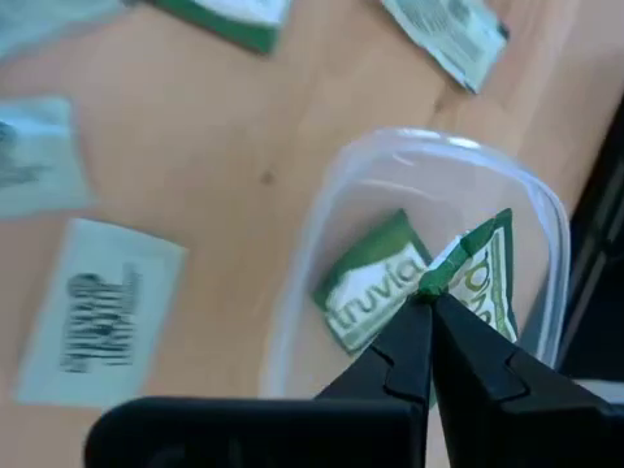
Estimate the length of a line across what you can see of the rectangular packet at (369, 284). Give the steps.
True size: about 5.2 cm
Endpoints: (329, 325), (417, 237)
Size in pixels = sqrt((417 - 329)^2 + (325 - 237)^2) = 124 px
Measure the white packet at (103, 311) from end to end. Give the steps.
True size: about 6.3 cm
Endpoints: (73, 404), (131, 230)
Size in pixels = sqrt((131 - 73)^2 + (404 - 230)^2) = 183 px
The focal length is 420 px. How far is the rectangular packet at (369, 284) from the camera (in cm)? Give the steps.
Depth = focal length * true size / size in pixels = 420 * 5.2 / 124 = 17.6 cm
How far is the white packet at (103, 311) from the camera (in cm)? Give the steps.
Depth = focal length * true size / size in pixels = 420 * 6.3 / 183 = 14.5 cm
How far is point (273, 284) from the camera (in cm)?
16.4
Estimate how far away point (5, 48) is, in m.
0.12
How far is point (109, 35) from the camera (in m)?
0.13
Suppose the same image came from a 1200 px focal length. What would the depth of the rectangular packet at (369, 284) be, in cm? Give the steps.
Depth = focal length * true size / size in pixels = 1200 * 5.2 / 124 = 50.3 cm
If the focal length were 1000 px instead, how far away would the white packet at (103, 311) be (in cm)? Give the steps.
Depth = focal length * true size / size in pixels = 1000 * 6.3 / 183 = 34.4 cm
